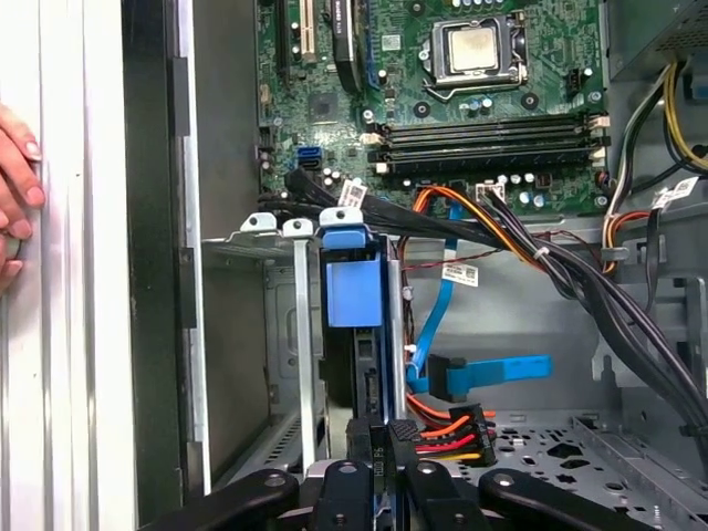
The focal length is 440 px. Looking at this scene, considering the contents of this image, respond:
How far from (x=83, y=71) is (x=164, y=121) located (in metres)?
0.280

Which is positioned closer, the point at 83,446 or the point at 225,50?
the point at 225,50

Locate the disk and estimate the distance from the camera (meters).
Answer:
(363, 376), 0.183 meters

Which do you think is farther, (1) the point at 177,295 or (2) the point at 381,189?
(2) the point at 381,189

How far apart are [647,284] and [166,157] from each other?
247mm

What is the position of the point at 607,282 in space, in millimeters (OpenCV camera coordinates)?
(138, 6, 235)

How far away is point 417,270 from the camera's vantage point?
331mm

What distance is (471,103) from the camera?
307 millimetres

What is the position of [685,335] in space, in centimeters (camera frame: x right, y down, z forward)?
(22.9, 4.4, 29.8)

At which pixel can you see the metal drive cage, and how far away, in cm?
(282,332), 33.6 cm

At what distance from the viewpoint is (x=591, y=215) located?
1.017ft

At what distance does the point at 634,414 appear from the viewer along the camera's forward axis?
288 millimetres

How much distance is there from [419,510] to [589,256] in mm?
274

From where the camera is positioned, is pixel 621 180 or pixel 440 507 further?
pixel 621 180

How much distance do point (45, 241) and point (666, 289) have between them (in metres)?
0.489

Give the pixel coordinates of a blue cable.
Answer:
[486,372]

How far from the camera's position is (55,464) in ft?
1.197

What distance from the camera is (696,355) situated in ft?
0.946

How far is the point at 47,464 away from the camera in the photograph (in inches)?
14.39

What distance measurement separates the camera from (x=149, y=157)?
0.171 meters
